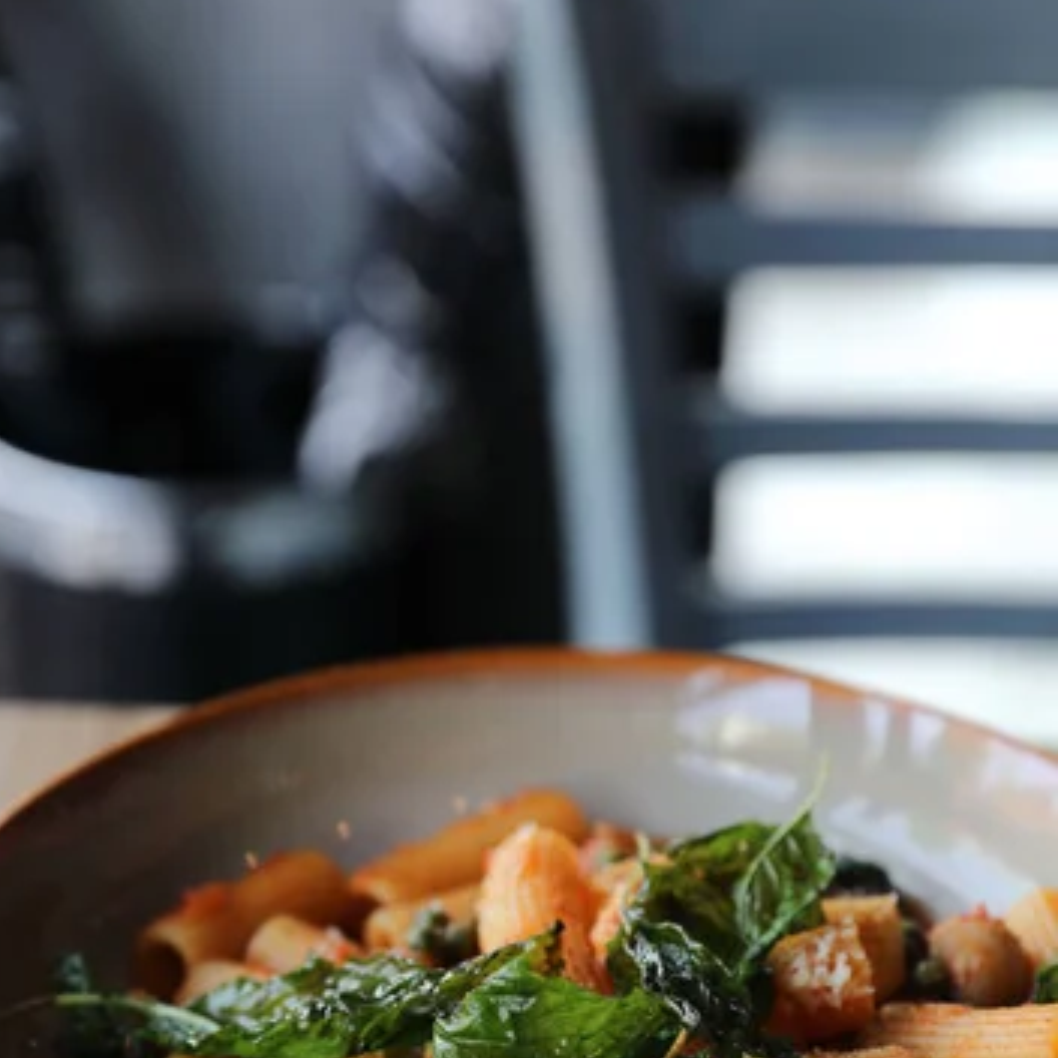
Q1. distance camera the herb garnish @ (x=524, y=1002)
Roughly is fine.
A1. 49 cm

